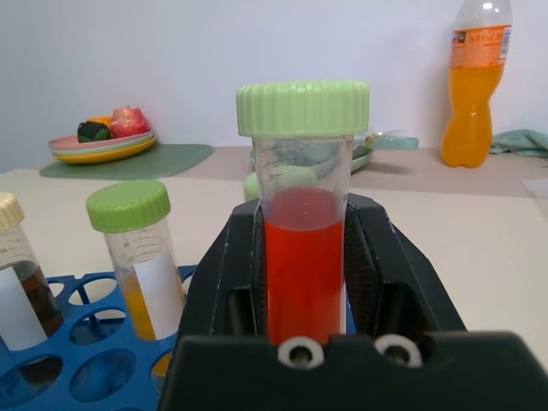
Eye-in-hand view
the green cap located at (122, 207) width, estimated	33 mm
